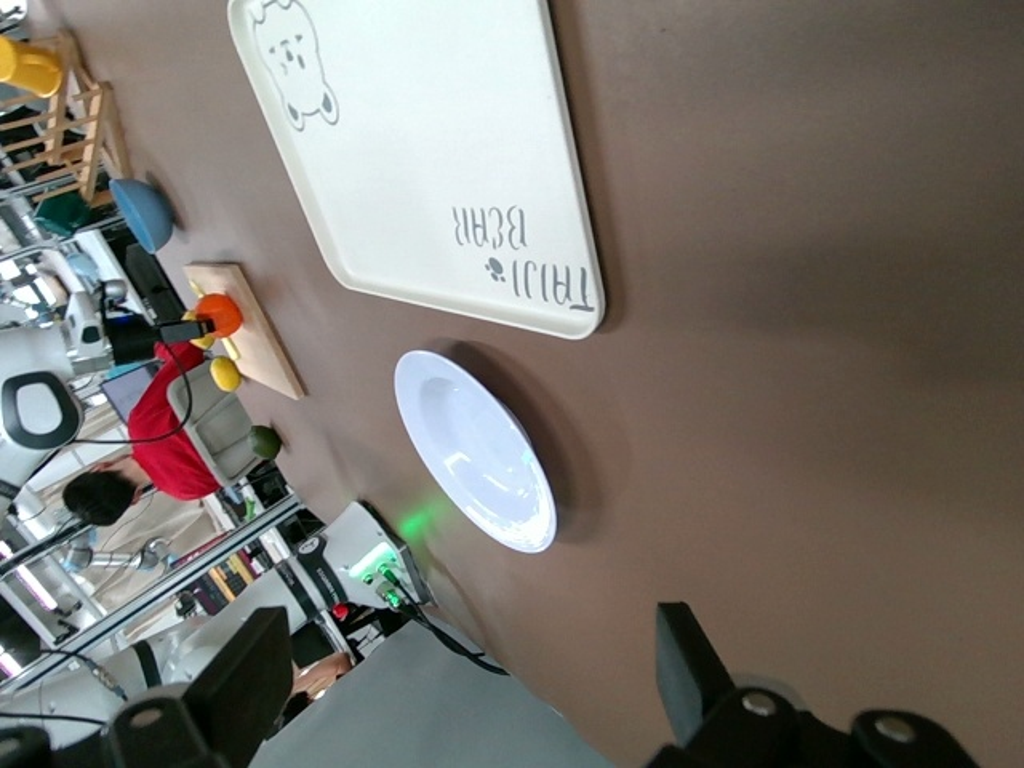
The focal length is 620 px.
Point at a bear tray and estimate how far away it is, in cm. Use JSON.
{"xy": [415, 146], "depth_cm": 44.5}
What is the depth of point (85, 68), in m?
1.015
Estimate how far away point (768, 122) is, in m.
0.256
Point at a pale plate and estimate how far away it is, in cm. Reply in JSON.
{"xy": [477, 452], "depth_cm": 61.5}
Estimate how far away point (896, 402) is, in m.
0.277
